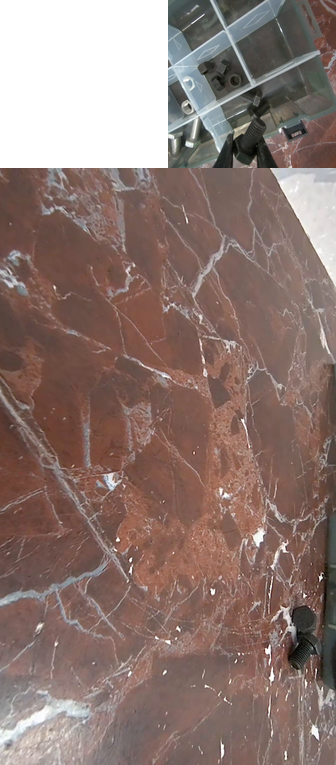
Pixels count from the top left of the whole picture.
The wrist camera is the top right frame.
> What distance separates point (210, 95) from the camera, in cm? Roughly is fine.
Approximately 15 centimetres.
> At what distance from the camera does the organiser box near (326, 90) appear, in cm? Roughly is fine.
Approximately 12 centimetres.
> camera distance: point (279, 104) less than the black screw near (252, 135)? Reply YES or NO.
NO.
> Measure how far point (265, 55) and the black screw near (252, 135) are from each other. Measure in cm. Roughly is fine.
Approximately 11 centimetres.
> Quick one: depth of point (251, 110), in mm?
Approximately 153 millimetres.
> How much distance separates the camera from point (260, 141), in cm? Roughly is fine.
Approximately 8 centimetres.
